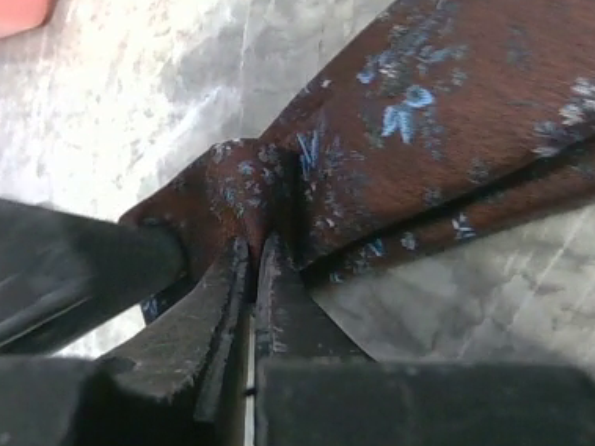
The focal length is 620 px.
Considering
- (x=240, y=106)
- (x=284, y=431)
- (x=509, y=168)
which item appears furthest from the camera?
(x=240, y=106)

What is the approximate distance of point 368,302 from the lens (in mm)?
143

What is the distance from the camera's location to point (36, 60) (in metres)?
0.38

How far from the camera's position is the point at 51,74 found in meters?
0.35

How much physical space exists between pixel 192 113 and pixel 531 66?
0.14 m

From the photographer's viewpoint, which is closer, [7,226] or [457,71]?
[7,226]

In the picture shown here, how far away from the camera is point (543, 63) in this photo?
0.298ft

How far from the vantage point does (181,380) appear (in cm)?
6.8

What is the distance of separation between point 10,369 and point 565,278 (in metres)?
0.09

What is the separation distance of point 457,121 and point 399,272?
0.04 m

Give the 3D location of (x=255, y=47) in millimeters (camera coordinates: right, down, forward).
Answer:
(-12, -52, 178)

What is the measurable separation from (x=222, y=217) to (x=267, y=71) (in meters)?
0.05

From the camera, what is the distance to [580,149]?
9.4 centimetres

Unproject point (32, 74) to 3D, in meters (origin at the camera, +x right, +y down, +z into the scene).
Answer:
(-0.173, -0.097, 0.390)

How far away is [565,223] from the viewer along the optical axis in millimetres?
104

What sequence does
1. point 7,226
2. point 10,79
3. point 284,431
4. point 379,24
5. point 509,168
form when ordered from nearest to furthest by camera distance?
point 284,431
point 7,226
point 509,168
point 379,24
point 10,79

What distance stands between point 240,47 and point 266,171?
6.0cm

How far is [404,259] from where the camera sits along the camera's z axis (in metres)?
0.13

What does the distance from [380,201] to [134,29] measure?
175 mm

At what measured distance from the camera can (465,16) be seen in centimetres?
10.2

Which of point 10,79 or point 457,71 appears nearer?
point 457,71

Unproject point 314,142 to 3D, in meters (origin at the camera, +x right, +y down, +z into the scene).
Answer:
(0.004, -0.018, 0.138)

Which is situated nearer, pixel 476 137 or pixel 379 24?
pixel 476 137
